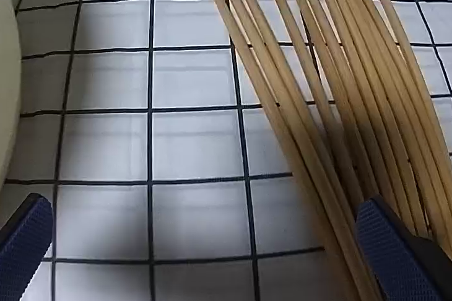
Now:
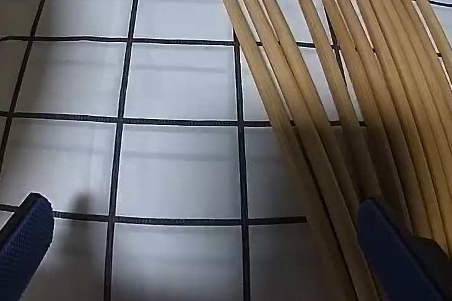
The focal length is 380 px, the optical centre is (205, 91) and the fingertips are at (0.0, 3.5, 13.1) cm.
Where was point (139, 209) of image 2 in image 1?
[168, 173]
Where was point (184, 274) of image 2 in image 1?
[205, 218]
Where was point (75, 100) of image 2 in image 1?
[112, 98]
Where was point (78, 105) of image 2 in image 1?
[116, 101]
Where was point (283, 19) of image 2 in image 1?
[267, 24]
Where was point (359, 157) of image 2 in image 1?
[330, 128]
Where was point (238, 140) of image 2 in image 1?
[238, 120]
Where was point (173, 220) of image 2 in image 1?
[194, 180]
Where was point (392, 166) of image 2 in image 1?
[358, 138]
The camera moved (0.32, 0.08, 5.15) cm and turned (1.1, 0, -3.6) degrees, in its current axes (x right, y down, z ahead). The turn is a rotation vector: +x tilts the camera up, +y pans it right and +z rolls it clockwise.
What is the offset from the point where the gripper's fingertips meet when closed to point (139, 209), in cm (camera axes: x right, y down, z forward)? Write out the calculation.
Match in image 1: (168, 173)
Lens distortion: too large to triangulate
Estimated depth ≈ 12.8 cm
Right of the camera ≈ -2.3 cm
Down from the camera ≈ 4.2 cm
Offset = (right, down, depth) − fingertips = (-2.3, 4.2, 12.8) − (0.0, 3.5, 13.1) = (-2.3, 0.7, -0.3) cm
Is that point where the fingertips would close? maybe
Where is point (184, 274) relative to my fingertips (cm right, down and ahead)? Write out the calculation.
Match in image 1: (205, 218)
Lens distortion: too large to triangulate
Estimated depth ≈ 11.8 cm
Right of the camera ≈ -0.7 cm
Down from the camera ≈ 6.2 cm
Offset = (right, down, depth) − fingertips = (-0.7, 6.2, 11.8) − (0.0, 3.5, 13.1) = (-0.7, 2.7, -1.3) cm
Is that point where the fingertips would close? no
